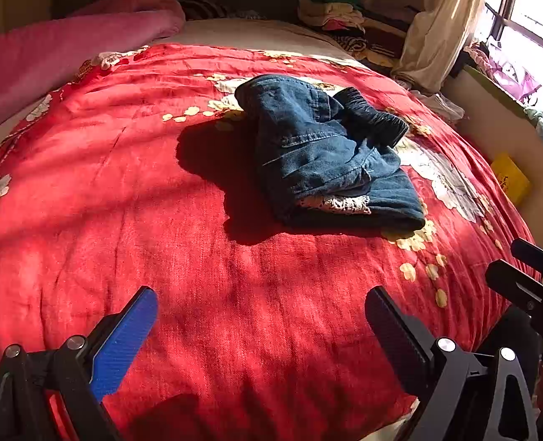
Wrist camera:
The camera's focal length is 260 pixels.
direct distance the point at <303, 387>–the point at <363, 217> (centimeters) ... 15.4
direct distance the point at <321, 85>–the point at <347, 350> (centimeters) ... 45.4
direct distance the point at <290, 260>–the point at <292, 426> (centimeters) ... 12.1
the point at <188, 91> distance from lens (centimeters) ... 34.0
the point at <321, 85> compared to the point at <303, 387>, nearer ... point at <303, 387>
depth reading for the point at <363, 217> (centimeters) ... 22.7
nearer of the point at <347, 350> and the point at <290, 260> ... point at <347, 350>
